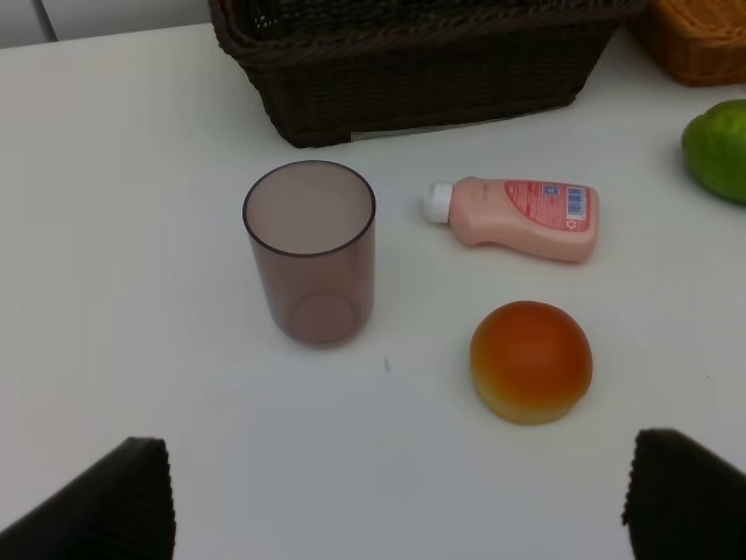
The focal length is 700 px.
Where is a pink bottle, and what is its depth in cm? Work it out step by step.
Position in the image: (540, 218)
Edge pixels: (424, 204), (598, 226)
Size in the image = √((598 - 424)² + (226 - 204)²) = 175 px
Real size ≈ 11.2 cm
Depth = focal length · real size / size in the image = 700 · 11.2 / 175 = 44.8 cm
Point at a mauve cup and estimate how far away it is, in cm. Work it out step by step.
Position in the image: (309, 212)
Edge pixels: (310, 161), (310, 343)
Size in the image = 343 - 161 = 182 px
Real size ≈ 10.7 cm
Depth = focal length · real size / size in the image = 700 · 10.7 / 182 = 41.2 cm
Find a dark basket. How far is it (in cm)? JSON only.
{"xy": [338, 69], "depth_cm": 46.4}
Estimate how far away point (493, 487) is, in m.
0.379
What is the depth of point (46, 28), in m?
0.620
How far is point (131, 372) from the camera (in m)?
0.419
